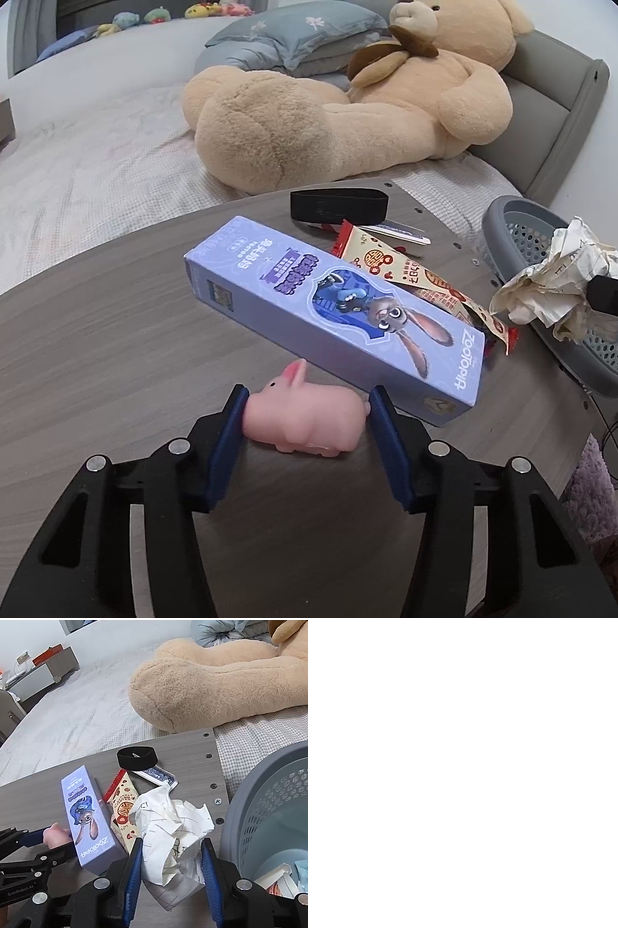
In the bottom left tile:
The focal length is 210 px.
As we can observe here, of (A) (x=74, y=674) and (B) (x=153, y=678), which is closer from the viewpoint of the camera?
(B) (x=153, y=678)

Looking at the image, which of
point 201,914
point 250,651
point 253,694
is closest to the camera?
point 201,914

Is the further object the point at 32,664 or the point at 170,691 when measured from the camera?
the point at 32,664

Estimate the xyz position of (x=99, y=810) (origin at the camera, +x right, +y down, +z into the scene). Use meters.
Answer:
(-0.060, 0.039, 0.217)

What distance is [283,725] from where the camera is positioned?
1.358 feet

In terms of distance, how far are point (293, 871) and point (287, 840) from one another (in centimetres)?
6.8

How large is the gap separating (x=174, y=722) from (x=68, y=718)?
0.60 metres

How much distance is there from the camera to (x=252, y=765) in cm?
37.6

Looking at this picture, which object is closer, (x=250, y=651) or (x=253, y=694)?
(x=253, y=694)

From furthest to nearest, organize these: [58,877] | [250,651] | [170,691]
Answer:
[250,651]
[170,691]
[58,877]

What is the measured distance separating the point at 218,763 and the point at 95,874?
0.20 metres

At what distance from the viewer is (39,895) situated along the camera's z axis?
6.3 cm

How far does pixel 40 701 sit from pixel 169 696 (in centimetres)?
138.7

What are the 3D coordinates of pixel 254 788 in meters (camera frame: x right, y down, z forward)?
(0.096, 0.012, 0.182)

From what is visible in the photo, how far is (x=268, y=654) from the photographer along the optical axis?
54.6 centimetres

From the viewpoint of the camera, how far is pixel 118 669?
1129 mm

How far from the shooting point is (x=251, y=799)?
18.3 cm

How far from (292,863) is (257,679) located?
399 millimetres

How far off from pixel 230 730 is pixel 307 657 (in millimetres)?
347

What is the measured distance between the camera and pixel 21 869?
0.15 metres

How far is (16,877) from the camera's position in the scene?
13.8 cm

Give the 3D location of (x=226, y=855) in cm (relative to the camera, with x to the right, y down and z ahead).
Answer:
(5.7, 6.3, 14.6)

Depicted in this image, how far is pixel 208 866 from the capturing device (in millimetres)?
89
